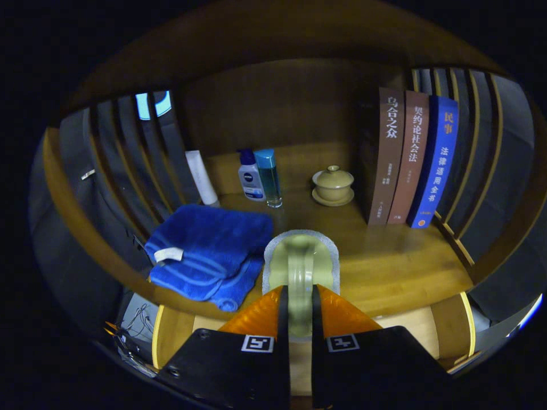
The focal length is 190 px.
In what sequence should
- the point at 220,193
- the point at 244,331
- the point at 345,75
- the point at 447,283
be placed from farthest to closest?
the point at 220,193 → the point at 345,75 → the point at 447,283 → the point at 244,331

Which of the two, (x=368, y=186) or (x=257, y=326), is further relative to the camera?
(x=368, y=186)

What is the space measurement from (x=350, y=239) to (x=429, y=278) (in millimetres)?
155

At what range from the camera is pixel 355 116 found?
1.058 ft

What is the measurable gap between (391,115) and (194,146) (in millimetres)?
418

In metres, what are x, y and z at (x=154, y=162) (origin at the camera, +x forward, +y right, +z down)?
(0.293, -0.230, -0.093)

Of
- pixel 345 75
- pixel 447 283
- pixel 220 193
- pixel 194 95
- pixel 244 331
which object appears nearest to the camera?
pixel 244 331

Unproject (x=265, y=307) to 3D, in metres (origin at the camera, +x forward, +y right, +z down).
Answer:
(0.095, -0.007, 0.070)

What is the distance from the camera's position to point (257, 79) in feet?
0.983

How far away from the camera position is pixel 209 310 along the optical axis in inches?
8.43

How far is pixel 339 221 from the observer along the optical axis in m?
0.327

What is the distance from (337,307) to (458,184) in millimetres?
292

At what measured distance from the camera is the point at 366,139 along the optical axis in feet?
0.921

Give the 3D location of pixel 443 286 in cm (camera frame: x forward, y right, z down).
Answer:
(15.4, 23.5, 13.4)

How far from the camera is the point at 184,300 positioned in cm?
22.9

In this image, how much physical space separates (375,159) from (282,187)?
0.839 ft

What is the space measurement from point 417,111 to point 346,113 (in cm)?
18.2

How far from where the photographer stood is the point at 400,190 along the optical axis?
24.5cm

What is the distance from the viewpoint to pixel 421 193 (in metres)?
0.227

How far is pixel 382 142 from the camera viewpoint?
0.677 feet

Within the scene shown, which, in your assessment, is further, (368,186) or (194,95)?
(194,95)

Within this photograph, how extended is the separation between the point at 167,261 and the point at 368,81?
52.6cm

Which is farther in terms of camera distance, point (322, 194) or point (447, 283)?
point (322, 194)
